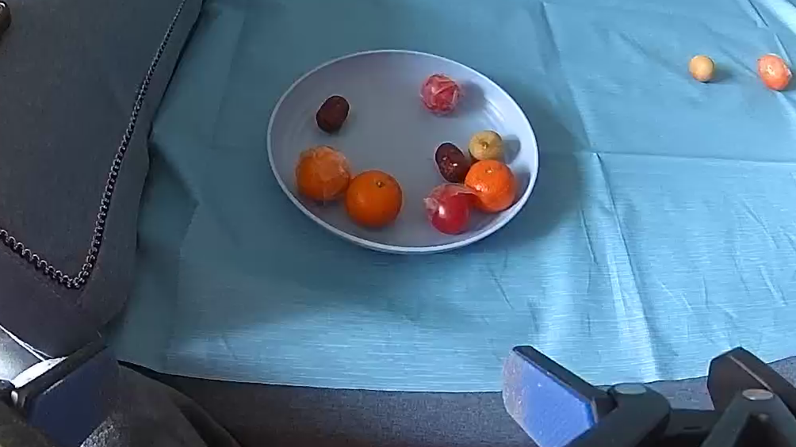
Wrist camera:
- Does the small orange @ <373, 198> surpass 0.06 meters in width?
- no
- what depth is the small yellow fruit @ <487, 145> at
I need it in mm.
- 415 millimeters
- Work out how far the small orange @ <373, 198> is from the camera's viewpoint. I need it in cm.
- 38.4 centimeters
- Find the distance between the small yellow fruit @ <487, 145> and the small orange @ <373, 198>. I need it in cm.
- 10.1 centimeters
